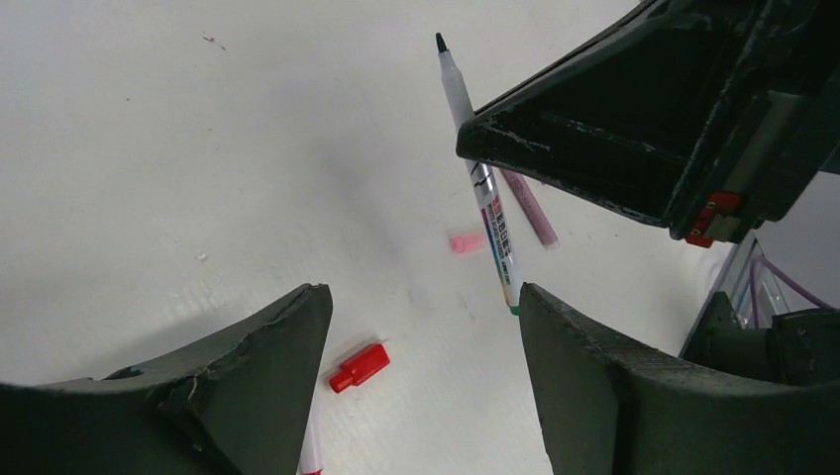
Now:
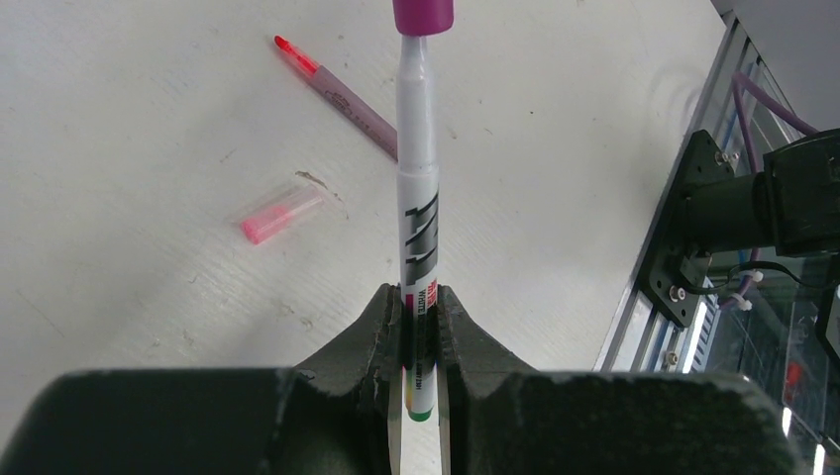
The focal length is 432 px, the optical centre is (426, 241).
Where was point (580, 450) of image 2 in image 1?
on the gripper
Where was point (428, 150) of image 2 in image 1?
moved
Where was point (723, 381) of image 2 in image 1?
on the gripper
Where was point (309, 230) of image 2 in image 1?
[484, 258]
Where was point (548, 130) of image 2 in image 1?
[623, 251]
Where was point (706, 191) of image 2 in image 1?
[727, 333]
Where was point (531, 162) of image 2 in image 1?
[611, 269]
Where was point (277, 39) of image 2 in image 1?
hidden
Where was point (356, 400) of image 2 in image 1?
on the gripper
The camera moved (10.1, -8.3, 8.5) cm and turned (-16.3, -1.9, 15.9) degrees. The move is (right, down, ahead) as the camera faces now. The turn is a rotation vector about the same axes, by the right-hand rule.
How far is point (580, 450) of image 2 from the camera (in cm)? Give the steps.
In image 1: it moves with the camera, so can't triangulate
Depth by eye ≈ 3.0 cm
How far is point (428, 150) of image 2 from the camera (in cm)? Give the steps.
In image 1: it moved, so can't triangulate
Depth by eye ≈ 9.7 cm
